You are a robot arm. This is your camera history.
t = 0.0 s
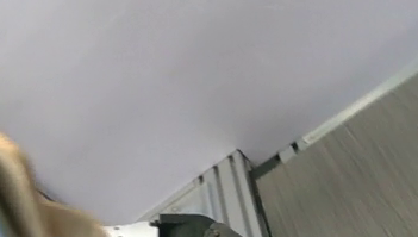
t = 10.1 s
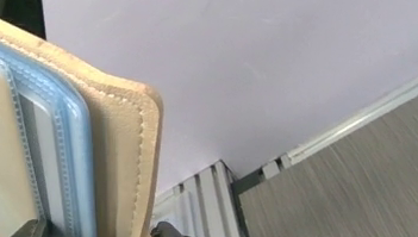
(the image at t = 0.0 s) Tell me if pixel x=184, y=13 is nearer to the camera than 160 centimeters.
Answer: Yes
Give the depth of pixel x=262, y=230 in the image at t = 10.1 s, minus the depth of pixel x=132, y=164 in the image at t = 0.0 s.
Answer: -17.4 centimeters
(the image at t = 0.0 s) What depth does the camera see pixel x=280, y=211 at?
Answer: 66.8 centimeters
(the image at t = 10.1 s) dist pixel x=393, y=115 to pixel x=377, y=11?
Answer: 14.0 centimeters
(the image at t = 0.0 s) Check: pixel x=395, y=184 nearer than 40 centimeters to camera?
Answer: No
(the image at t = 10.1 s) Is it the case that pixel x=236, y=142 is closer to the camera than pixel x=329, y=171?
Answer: No
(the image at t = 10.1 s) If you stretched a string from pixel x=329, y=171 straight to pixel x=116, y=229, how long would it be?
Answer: 56.4 centimeters
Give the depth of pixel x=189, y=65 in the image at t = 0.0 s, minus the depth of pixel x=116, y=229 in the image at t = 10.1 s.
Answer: 62.4 centimeters
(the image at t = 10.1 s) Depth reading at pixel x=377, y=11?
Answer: 72.4 centimeters
